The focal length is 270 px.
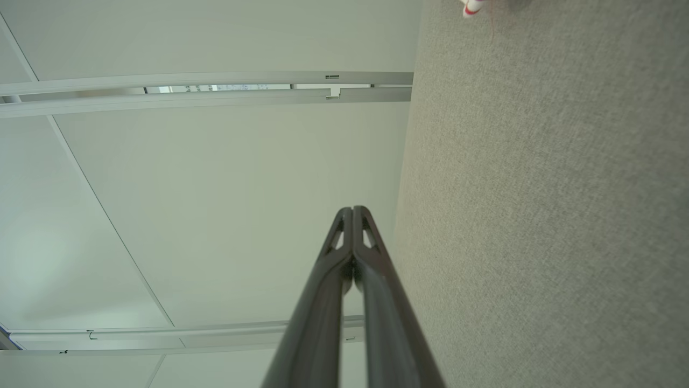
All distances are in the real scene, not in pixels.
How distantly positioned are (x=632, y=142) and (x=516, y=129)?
2.76 inches

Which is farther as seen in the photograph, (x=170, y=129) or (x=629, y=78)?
(x=170, y=129)

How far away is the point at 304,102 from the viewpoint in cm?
72.5

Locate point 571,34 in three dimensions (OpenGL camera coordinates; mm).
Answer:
(120, 82, -132)

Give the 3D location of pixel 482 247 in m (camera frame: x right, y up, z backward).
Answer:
(0.117, -0.047, -0.220)

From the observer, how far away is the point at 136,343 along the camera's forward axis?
126.8 centimetres

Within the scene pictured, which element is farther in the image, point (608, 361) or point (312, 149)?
point (312, 149)

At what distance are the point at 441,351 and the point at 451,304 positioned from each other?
0.250 feet

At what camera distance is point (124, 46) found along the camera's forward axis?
636 mm

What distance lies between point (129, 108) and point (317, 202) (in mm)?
586

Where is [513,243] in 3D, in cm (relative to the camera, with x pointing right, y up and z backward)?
(12.0, -3.6, -18.4)

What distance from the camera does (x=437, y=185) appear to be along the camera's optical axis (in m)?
0.301

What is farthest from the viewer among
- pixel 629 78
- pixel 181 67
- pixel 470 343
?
pixel 181 67

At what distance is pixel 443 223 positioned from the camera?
0.291 metres

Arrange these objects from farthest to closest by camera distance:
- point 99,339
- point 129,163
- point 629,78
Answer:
point 99,339 → point 129,163 → point 629,78

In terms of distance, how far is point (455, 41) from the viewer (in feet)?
0.826

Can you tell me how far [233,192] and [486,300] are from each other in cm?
80.3

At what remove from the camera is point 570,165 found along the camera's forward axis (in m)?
0.139

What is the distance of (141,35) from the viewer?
2.054 ft

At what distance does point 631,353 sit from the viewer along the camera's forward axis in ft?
0.379

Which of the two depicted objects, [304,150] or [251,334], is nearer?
[304,150]

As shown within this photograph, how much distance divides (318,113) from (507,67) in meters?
0.606

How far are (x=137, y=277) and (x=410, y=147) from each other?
119.6 centimetres
